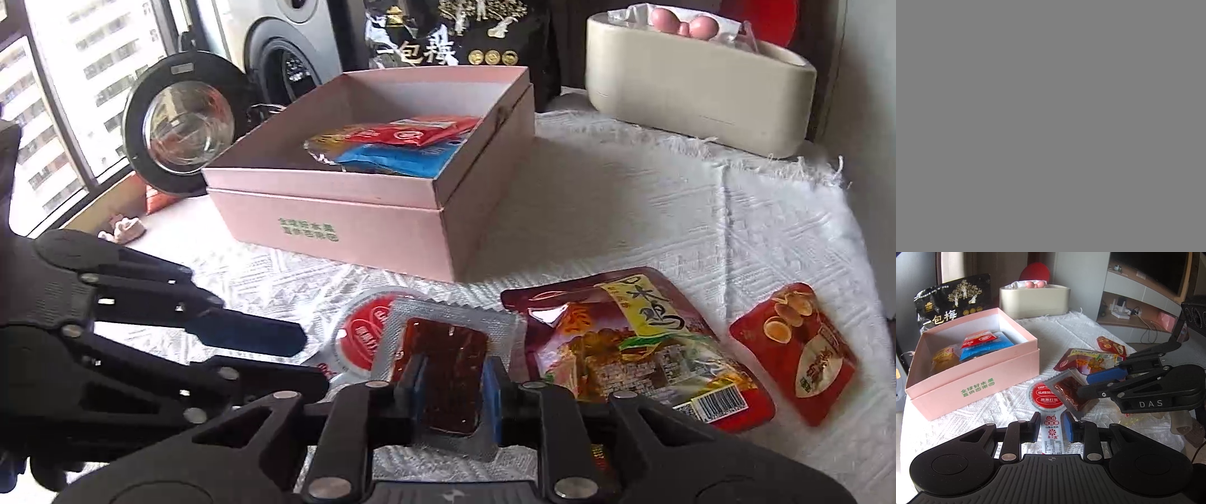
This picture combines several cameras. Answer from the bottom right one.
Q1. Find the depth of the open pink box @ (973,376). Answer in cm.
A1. 16.2cm.

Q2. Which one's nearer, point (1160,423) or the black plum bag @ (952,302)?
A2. Point (1160,423).

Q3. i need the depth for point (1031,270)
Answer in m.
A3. 0.600m.

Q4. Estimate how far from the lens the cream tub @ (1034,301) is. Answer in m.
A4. 0.392m.

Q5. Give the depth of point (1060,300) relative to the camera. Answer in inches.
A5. 16.8in.

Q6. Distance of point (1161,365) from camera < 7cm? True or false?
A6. False.

